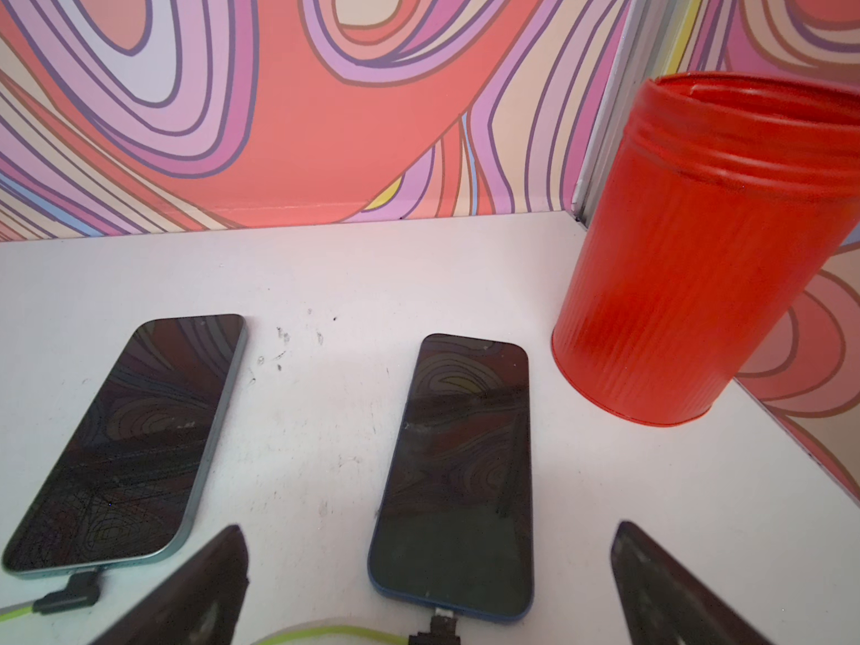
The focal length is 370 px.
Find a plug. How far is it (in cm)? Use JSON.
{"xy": [435, 636], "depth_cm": 14.5}
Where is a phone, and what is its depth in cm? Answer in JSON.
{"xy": [459, 461], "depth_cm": 19.4}
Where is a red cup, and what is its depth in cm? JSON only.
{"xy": [726, 258], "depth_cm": 16.1}
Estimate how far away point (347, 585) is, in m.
0.16
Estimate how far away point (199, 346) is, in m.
0.24
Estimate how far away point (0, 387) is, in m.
0.23
